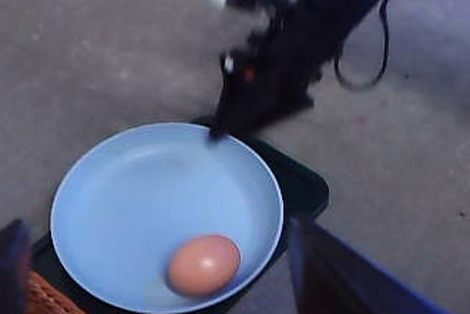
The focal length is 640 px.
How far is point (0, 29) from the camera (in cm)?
85.9
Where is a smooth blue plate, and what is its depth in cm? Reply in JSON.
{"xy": [158, 186], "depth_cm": 62.0}
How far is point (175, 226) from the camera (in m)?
0.581
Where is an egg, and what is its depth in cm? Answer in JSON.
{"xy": [202, 264], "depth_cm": 50.9}
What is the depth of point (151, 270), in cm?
54.7
